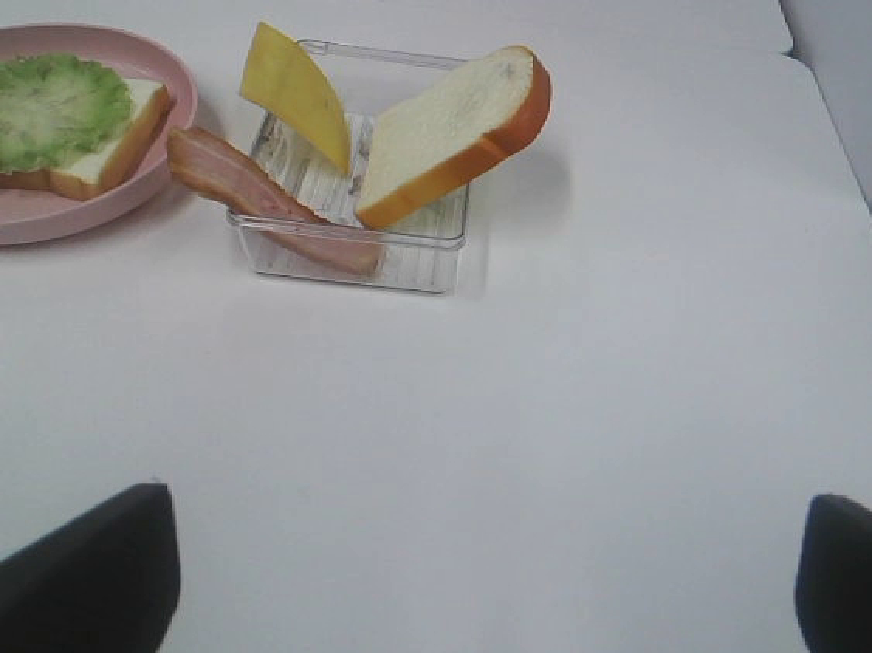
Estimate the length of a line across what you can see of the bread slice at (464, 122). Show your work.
Real size ≈ 13.1 cm
Edge pixels: (361, 186), (547, 73)
Size in pixels = √((547 - 361)² + (186 - 73)²) = 218 px
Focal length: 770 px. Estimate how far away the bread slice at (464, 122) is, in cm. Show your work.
Distance = focal length · real size / size in pixels = 770 · 13.1 / 218 = 46.3 cm
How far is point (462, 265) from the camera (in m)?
0.477
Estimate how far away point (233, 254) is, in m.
0.466
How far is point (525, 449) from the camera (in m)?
0.397
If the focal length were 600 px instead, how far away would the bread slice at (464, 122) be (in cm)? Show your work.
Distance = focal length · real size / size in pixels = 600 · 13.1 / 218 = 36.1 cm
